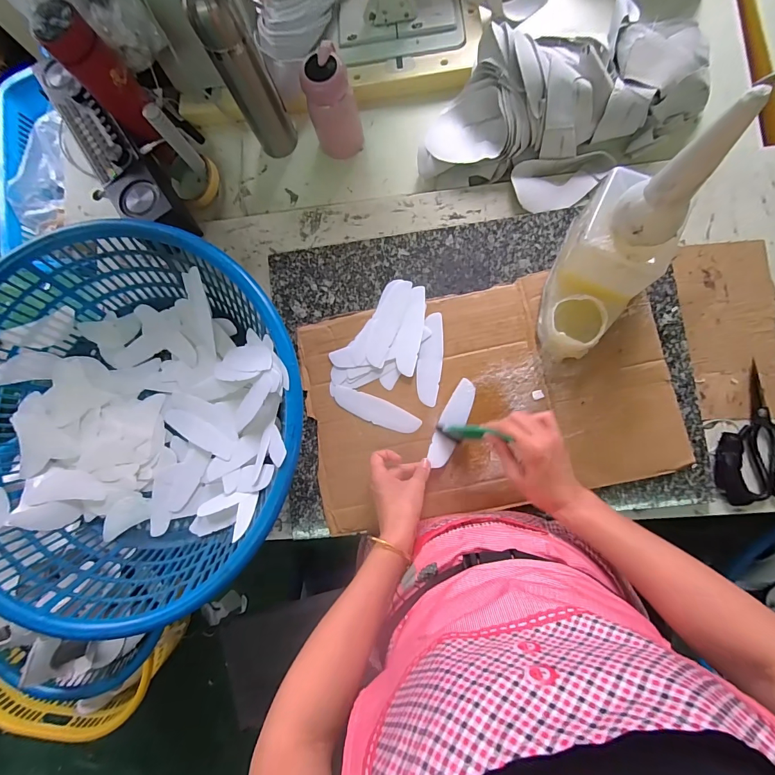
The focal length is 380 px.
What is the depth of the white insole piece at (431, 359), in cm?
57.0
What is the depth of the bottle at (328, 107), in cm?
59.8
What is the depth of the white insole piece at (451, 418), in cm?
55.3
